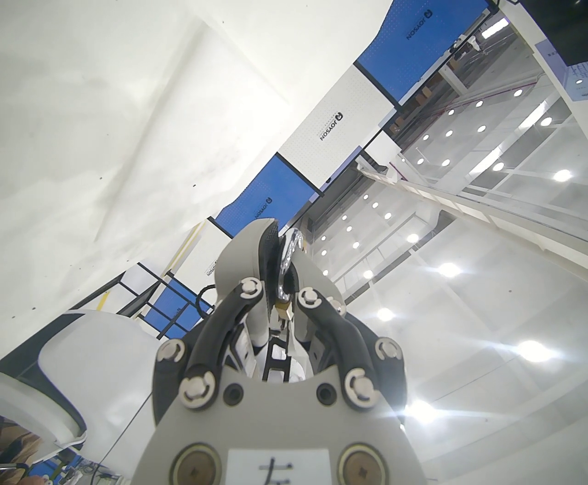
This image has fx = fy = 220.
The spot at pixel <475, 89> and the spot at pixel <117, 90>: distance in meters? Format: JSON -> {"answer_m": 14.22}
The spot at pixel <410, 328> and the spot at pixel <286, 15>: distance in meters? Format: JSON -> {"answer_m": 8.72}
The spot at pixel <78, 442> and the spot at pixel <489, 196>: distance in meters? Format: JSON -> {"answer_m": 10.51}
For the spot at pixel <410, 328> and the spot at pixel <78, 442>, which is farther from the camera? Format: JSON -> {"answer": "spot at pixel <410, 328>"}
